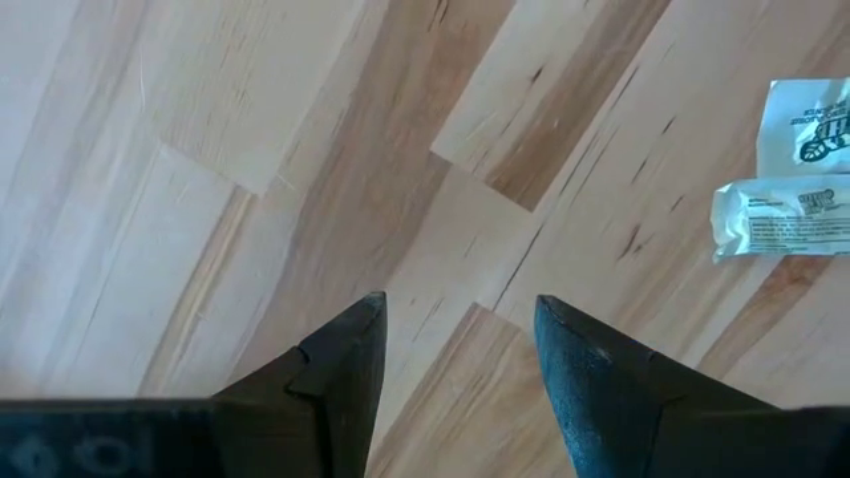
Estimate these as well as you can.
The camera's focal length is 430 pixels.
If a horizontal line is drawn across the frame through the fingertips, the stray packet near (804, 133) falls above it.
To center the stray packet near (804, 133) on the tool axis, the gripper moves 0.12 m to the right and 0.04 m up.
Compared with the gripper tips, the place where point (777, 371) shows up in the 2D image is lower.
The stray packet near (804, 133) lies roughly 0.14 m from the fingertips.
